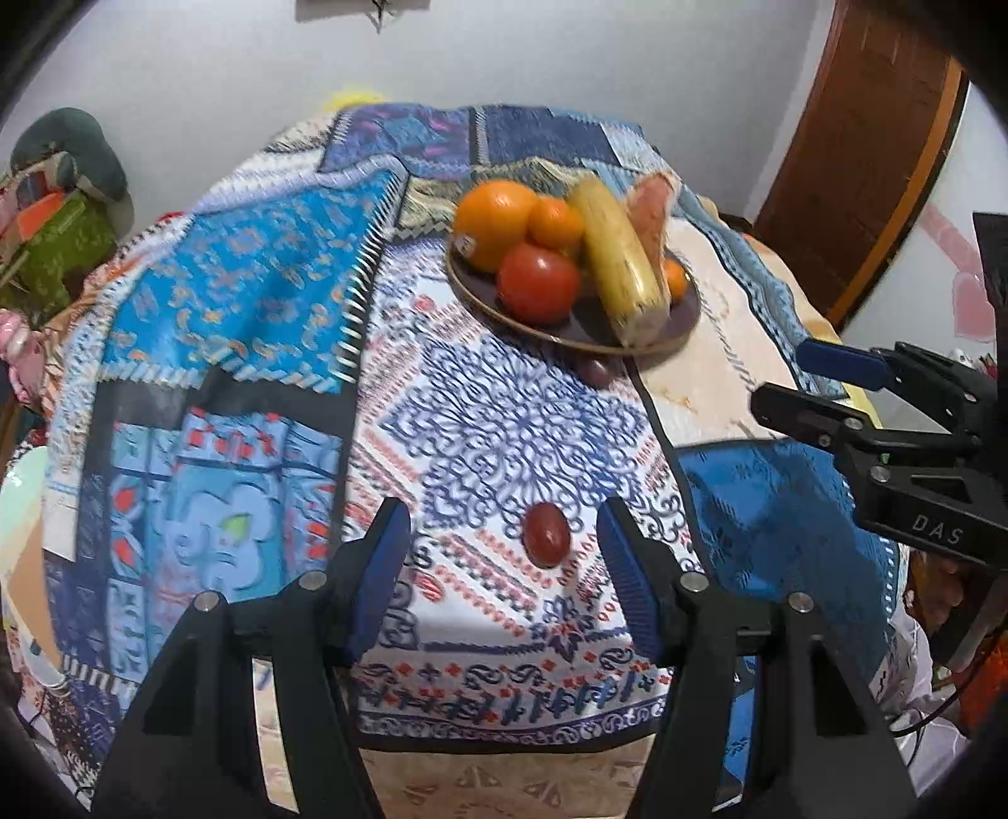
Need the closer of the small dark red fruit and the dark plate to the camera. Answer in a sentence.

Of the small dark red fruit and the dark plate, the lower depth value goes to the small dark red fruit.

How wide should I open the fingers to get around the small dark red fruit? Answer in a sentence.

For the small dark red fruit, the width is 0.021m.

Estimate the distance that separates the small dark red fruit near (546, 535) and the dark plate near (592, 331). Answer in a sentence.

The small dark red fruit and the dark plate sit about 0.139m from each other.

